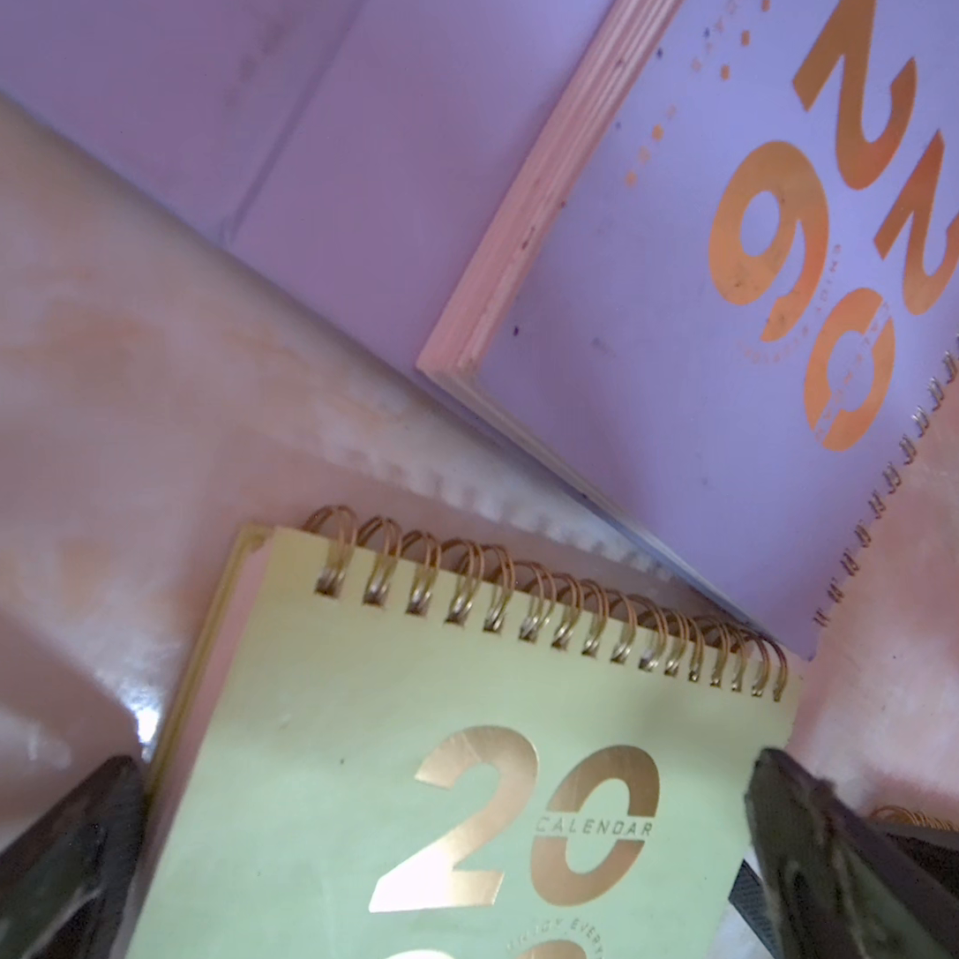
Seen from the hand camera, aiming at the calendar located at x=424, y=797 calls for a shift down.
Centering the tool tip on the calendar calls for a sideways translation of 0.2cm to the left.
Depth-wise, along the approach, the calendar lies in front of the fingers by 0.7cm.
